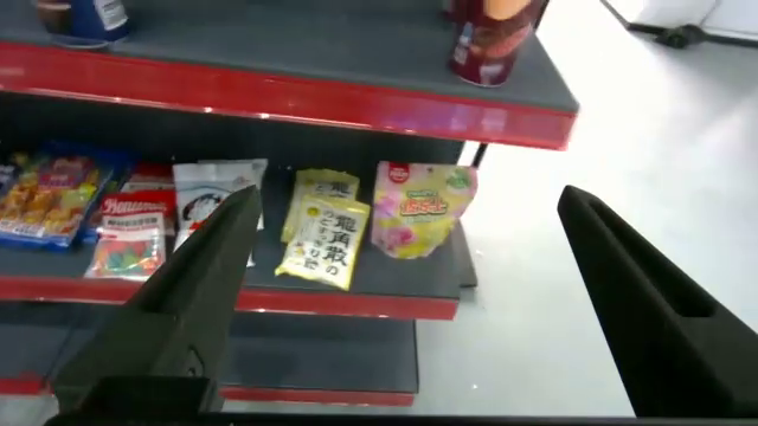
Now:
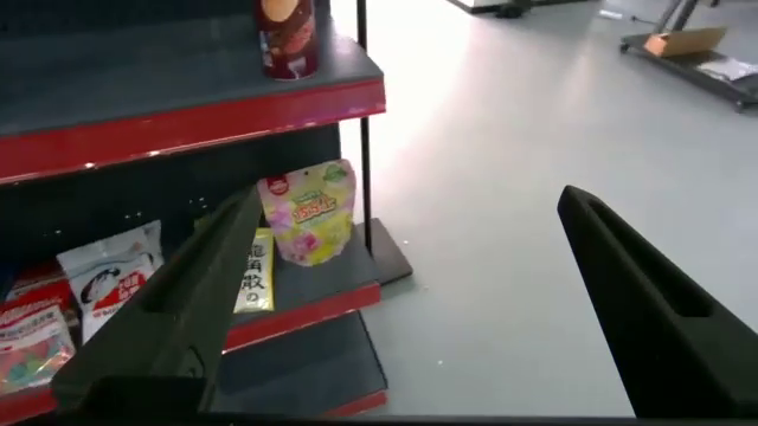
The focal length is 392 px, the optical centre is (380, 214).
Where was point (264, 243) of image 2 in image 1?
[359, 218]
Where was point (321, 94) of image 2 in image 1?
[505, 110]
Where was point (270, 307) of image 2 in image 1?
[345, 286]
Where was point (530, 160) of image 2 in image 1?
[639, 212]
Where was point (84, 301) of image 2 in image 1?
[185, 217]
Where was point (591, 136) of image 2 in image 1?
[721, 210]
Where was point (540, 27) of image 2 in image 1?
[703, 67]
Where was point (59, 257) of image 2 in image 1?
[175, 168]
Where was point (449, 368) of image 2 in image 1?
[481, 396]
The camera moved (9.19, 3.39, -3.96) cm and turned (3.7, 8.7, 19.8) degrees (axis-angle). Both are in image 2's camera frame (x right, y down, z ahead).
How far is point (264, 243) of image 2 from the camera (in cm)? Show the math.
Match in image 1: (359, 218)
Lens distortion: small
Corrected for the turn = (359, 218) rotated by (-3.7, -8.7, -19.8) degrees = (306, 261)
Parallax in x = 306 - 264 = 42 px
Pixels from centre = 306 - 380 = -74 px
Depth = (focal length * move right - pixels from centre * move ahead) / parallax = (392 * 9.19 - (-74) * (-3.96)) / 42 = (3602.48 - 293.04) / 42 = 3309.44 / 42 = 78.8 cm
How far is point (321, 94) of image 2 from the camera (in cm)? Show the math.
Match in image 1: (505, 110)
Lens distortion: small
Corrected for the turn = (505, 110) rotated by (-3.7, -8.7, -19.8) degrees = (406, 114)
Parallax in x = 406 - 321 = 85 px
Pixels from centre = 406 - 380 = 26 px
Depth = (focal length * move right - pixels from centre * move ahead) / parallax = (392 * 9.19 - 26 * (-3.96)) / 85 = (3602.48 - (-102.96)) / 85 = 3705.44 / 85 = 43.6 cm
